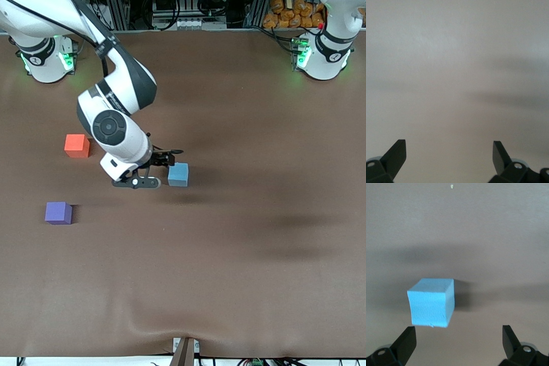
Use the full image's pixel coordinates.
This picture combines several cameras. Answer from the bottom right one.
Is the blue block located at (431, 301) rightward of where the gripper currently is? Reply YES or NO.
NO

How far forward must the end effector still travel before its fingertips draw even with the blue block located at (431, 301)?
3.9 centimeters more.

